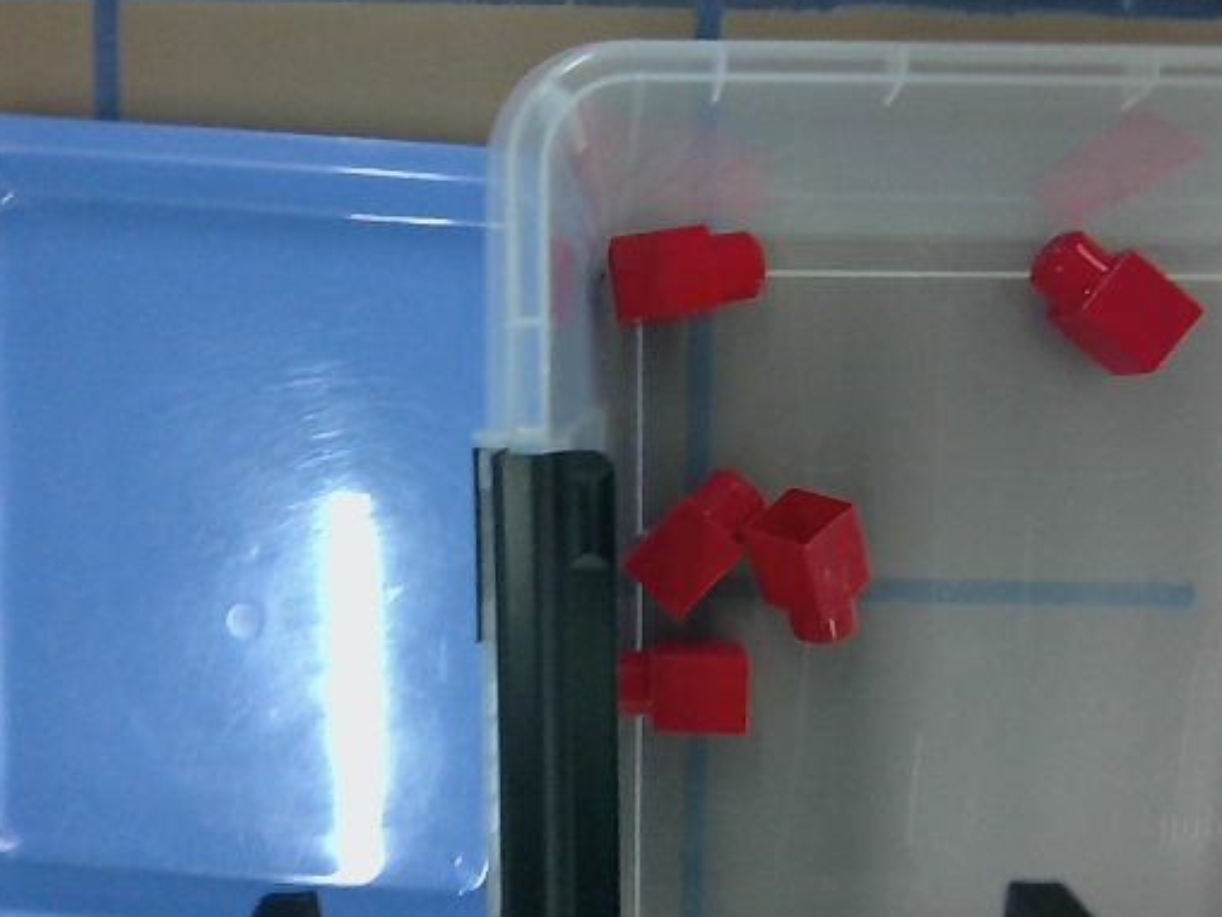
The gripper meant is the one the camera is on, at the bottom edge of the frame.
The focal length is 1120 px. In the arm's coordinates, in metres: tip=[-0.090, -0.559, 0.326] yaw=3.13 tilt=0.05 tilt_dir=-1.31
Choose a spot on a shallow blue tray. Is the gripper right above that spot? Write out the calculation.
Shallow blue tray: at (186, 407)
Spot straight below the gripper: (627, 694)
Gap right in the image ≈ -0.177 m
Gap up in the image ≈ 0.084 m
Image right, in the arm's axes = (cos(yaw), sin(yaw)) = (cos(3.13), sin(3.13)) = (-1.000, 0.012)
Image up, in the arm's axes = (-sin(yaw), cos(yaw)) = (-0.012, -1.000)
Move = gap right * image right + gap up * image up = -0.177 * (-1.000, 0.012) + 0.084 * (-0.012, -1.000) = (0.176, -0.086) m
New position = tip + move = (-0.090, -0.559) + (0.176, -0.086) = (0.086, -0.645) m
Distance to move = sqrt(0.176^2 + (-0.086)^2) = 0.196 m
Lined up (within 0.02 m)? 0.196 >= 0.02, so no
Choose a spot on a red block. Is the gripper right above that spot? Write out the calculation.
Red block: at (1117, 306)
Spot straight below the gripper: (627, 694)
Gap right in the image ≈ 0.189 m
Gap up in the image ≈ 0.113 m
Image right, in the arm's axes = (cos(yaw), sin(yaw)) = (cos(3.13), sin(3.13)) = (-1.000, 0.012)
Image up, in the arm's axes = (-sin(yaw), cos(yaw)) = (-0.012, -1.000)
Move = gap right * image right + gap up * image up = 0.189 * (-1.000, 0.012) + 0.113 * (-0.012, -1.000) = (-0.190, -0.111) m
New position = tip + move = (-0.090, -0.559) + (-0.190, -0.111) = (-0.280, -0.670) m
Distance to move = sqrt((-0.190)^2 + (-0.111)^2) = 0.220 m
Lined up (within 0.02 m)? 0.220 >= 0.02, so no
